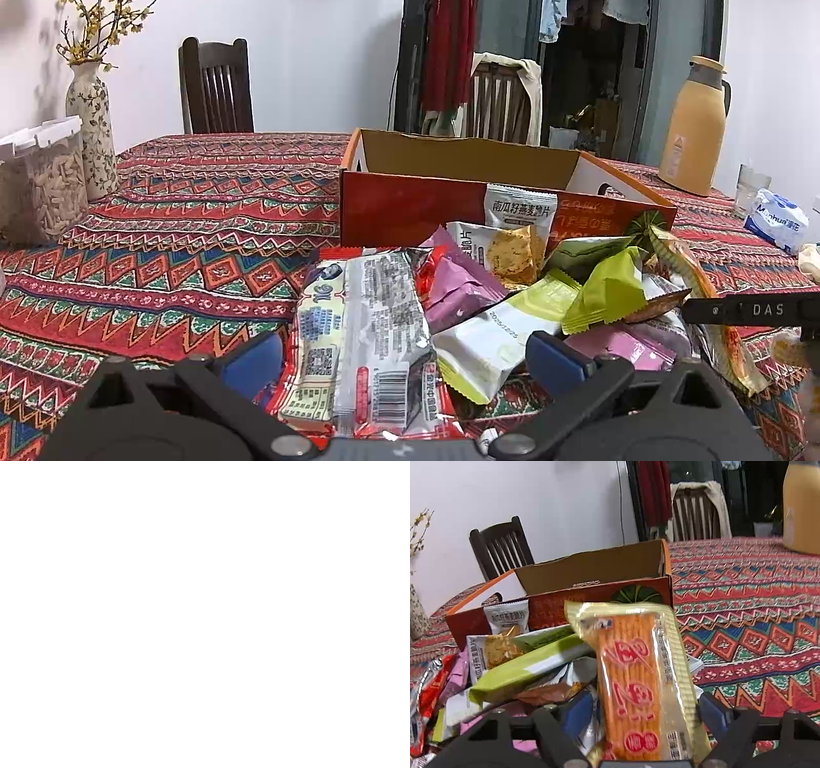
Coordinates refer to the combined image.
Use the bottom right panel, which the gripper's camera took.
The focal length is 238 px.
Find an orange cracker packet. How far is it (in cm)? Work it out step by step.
Location: (633, 681)
Edges: (599, 692), (688, 668)
Size in pixels = √((688 - 599)² + (692 - 668)²) = 92 px
Physical size ≈ 5.3 cm
Distance from the camera = focal length × physical size / size in pixels = 238 × 5.3 / 92 = 13.7 cm
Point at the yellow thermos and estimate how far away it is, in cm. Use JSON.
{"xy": [805, 503], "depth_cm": 41.9}
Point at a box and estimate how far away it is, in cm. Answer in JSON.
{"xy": [595, 576], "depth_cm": 44.4}
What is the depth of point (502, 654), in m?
0.226
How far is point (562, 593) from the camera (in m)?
0.228
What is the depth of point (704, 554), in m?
0.535
